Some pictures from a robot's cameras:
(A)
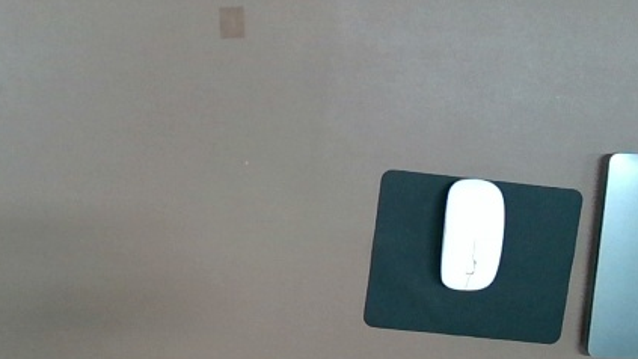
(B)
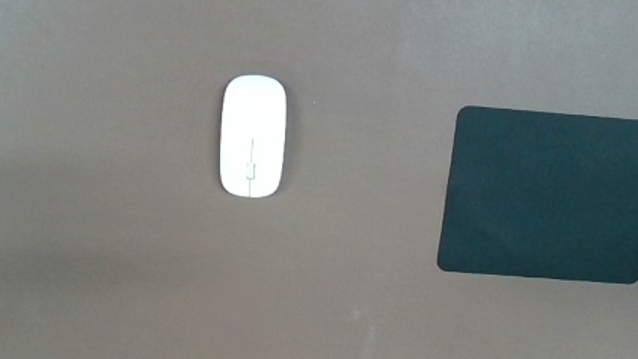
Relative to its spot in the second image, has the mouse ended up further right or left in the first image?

Right.

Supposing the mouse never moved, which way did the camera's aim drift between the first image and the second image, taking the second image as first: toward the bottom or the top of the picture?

The top.

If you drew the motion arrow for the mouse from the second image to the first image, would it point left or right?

Right.

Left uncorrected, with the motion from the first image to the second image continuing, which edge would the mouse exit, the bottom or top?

Top.

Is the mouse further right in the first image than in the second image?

Yes.

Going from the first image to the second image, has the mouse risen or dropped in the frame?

Risen.

